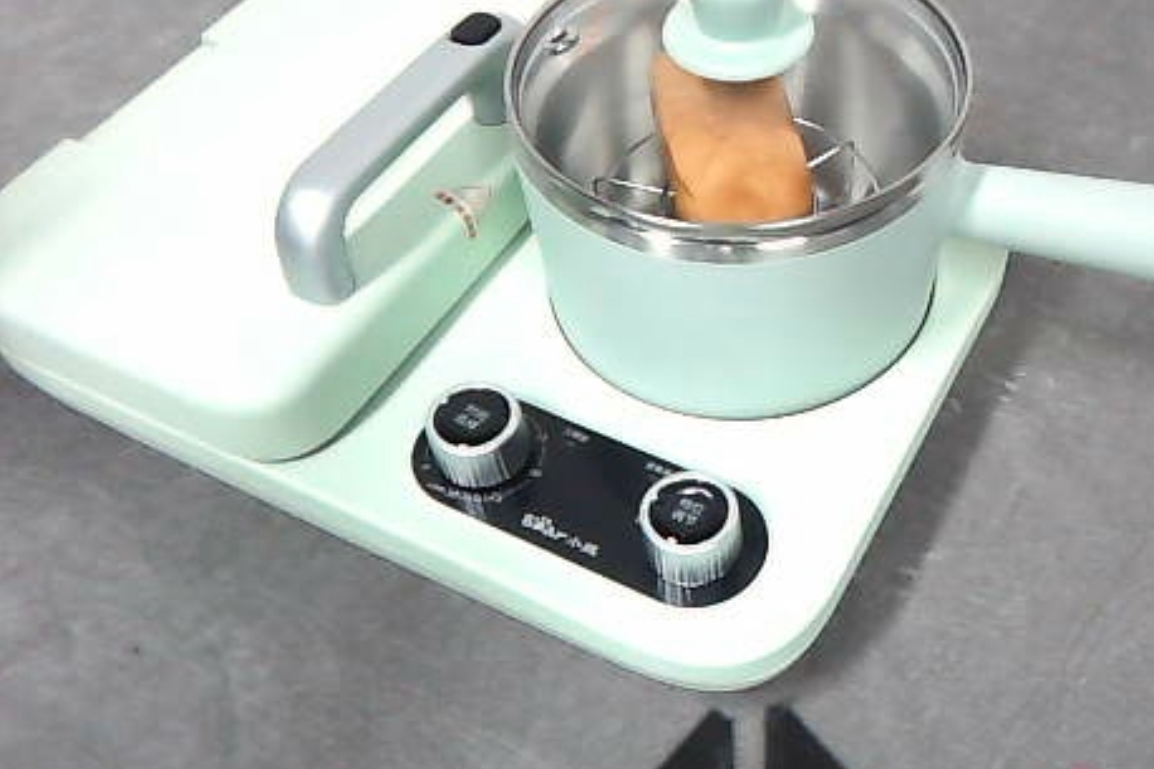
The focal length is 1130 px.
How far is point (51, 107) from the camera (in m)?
0.610
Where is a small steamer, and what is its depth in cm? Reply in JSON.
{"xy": [764, 303], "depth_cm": 36.2}
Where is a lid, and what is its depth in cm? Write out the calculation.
Location: (739, 64)
Endpoints: (507, 95), (968, 95)
Apparent span = 968 - 507 = 461 px
Physical span ≈ 15.3 cm
Depth = focal length · physical span / apparent span = 1130 · 15.3 / 461 = 37.5 cm
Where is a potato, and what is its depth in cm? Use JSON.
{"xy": [729, 144], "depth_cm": 38.1}
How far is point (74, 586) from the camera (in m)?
0.441
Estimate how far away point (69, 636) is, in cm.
42.9
